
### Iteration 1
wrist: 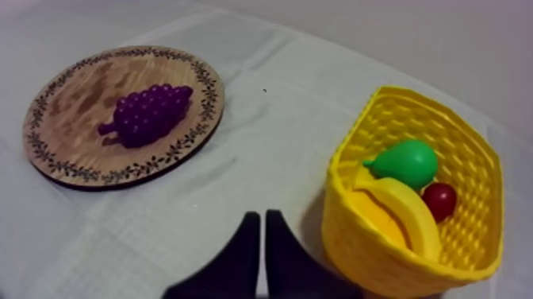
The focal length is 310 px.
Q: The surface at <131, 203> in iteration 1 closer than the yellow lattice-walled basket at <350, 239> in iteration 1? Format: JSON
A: {"result": false}
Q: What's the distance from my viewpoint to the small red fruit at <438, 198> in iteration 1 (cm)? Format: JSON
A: {"result_cm": 32.5}

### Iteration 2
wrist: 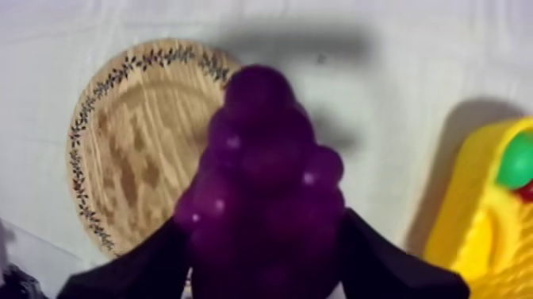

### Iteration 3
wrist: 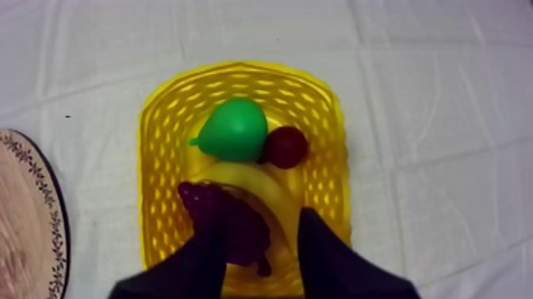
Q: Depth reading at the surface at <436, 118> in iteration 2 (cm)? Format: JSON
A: {"result_cm": 30.1}
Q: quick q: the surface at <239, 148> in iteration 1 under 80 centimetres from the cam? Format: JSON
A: {"result": true}
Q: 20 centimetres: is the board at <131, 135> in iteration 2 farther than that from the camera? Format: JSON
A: {"result": true}
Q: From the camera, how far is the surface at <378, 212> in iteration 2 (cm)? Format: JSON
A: {"result_cm": 32.2}
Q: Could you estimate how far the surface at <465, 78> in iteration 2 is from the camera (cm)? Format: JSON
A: {"result_cm": 29.1}
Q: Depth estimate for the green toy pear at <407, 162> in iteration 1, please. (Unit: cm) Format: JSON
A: {"result_cm": 33.8}
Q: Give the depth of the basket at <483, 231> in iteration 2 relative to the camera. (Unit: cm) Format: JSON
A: {"result_cm": 30.3}
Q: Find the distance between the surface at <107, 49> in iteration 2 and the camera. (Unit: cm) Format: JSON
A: {"result_cm": 33.1}
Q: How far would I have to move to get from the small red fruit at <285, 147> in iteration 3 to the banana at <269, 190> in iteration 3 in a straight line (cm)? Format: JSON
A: {"result_cm": 4.8}
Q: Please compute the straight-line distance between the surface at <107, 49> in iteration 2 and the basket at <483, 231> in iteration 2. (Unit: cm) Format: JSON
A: {"result_cm": 51.7}
